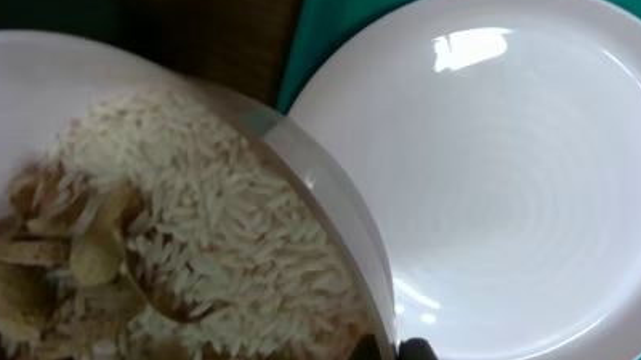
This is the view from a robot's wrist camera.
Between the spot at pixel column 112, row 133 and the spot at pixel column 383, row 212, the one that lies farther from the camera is the spot at pixel column 383, row 212.
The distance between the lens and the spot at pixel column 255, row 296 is 12 cm.
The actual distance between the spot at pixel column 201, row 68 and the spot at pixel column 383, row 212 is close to 9 cm.
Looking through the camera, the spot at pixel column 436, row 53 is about 19 cm away.
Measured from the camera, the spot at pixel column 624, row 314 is 22 cm away.
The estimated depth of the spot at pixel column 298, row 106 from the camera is 20 cm.
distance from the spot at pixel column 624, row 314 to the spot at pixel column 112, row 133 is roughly 22 cm
